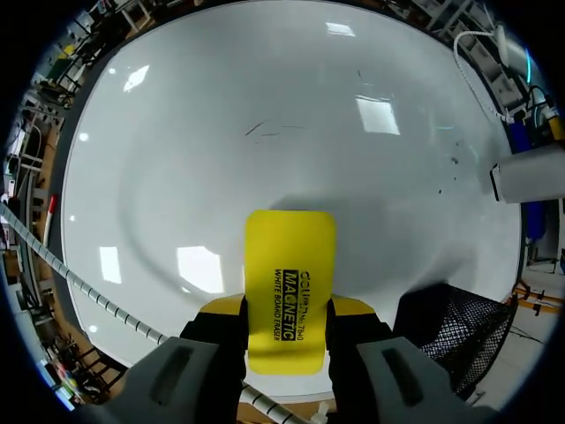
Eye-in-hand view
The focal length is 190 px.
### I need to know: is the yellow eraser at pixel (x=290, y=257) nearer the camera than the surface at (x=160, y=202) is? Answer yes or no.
yes

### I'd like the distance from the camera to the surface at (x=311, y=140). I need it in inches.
Somewhere near 5.4 inches.

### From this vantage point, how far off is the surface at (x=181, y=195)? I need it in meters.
0.131 meters from the camera.

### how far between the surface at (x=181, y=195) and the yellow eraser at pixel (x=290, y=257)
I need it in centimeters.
Somewhere around 10.2 centimeters.

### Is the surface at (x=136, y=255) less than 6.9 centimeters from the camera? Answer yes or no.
no

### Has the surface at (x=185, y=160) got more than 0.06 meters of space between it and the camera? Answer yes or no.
yes

